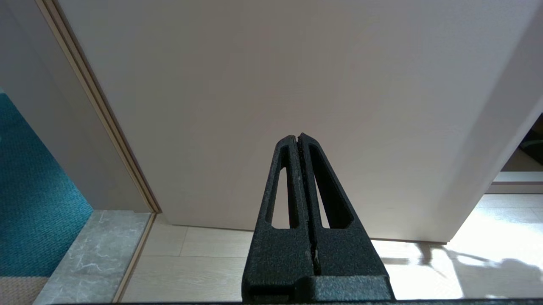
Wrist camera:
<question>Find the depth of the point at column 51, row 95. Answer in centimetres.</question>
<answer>70.0cm.</answer>
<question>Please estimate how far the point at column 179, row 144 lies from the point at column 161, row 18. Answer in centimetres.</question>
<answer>31.4cm.</answer>
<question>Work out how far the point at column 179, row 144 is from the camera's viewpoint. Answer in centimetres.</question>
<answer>72.9cm.</answer>
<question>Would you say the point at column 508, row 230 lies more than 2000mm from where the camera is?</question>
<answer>Nope.</answer>
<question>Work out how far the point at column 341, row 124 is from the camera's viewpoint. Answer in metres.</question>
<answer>0.633m.</answer>
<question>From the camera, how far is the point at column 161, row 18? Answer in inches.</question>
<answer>20.5in.</answer>
